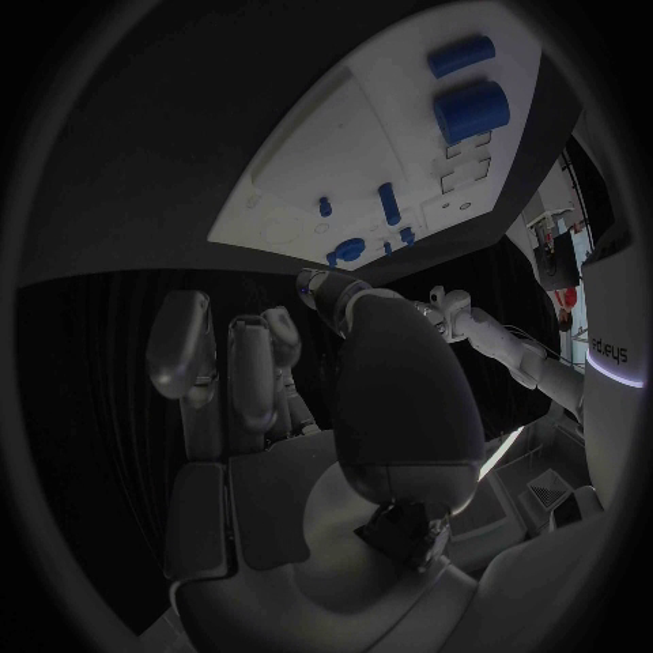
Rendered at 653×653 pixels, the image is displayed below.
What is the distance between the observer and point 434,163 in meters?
0.16

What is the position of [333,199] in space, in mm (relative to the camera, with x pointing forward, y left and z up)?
(183, -13, 111)

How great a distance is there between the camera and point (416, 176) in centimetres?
18.2

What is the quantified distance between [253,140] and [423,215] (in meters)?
0.29

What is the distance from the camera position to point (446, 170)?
0.489 feet

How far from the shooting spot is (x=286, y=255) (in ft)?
1.06

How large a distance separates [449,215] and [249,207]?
13.63 inches

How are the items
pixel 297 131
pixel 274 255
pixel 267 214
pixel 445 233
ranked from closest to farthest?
pixel 297 131 → pixel 267 214 → pixel 274 255 → pixel 445 233

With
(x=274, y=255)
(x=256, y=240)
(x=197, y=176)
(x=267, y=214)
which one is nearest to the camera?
(x=197, y=176)

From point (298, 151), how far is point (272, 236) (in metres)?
0.14

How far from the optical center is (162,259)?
0.635 ft

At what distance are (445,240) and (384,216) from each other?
30.8 cm

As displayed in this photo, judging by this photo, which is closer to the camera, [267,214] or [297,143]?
[297,143]

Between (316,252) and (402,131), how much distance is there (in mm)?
235

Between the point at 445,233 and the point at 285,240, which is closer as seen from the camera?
the point at 285,240

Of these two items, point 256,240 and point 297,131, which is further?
point 256,240

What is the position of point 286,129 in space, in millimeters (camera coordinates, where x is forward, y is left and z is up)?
(104, 26, 115)

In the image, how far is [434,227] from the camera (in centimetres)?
32.7

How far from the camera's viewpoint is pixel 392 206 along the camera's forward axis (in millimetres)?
174

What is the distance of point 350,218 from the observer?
0.802 ft

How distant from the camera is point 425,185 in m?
0.20

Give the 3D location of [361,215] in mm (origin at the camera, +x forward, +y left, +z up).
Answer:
(241, -56, 127)

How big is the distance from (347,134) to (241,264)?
253 mm
